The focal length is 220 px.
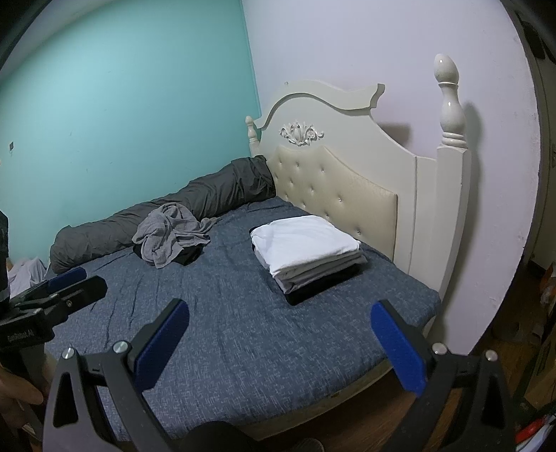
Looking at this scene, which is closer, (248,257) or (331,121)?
(331,121)

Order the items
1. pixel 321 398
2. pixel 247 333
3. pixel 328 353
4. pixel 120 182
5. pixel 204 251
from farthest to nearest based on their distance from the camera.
1. pixel 120 182
2. pixel 204 251
3. pixel 247 333
4. pixel 328 353
5. pixel 321 398

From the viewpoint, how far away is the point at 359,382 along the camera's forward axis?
15.99 inches

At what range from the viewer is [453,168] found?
33.7 cm

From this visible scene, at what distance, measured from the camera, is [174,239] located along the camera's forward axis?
1.046 m

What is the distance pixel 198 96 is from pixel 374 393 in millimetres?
2003

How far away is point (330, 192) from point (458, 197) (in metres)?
0.514

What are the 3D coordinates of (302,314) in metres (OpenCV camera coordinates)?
(0.062, 0.220, 0.517)

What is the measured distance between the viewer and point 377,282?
0.533m

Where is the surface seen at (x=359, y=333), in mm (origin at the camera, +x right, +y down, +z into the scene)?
(179, 233, 416)

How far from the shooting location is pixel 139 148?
1.278 meters

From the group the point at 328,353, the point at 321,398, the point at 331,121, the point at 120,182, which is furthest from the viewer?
the point at 120,182

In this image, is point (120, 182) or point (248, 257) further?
point (120, 182)

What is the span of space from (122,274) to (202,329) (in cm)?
68.2

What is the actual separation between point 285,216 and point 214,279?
49.7 cm

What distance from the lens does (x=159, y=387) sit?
1.165 feet

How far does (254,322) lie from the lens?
53.1cm

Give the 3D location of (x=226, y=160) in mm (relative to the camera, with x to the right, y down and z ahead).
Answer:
(-378, -488, 1544)

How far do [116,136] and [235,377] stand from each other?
1655mm

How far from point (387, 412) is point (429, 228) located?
28.20 inches

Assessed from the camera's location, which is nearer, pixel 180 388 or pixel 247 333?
pixel 180 388

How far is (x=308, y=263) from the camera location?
543mm

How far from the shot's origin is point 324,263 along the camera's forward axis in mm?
555
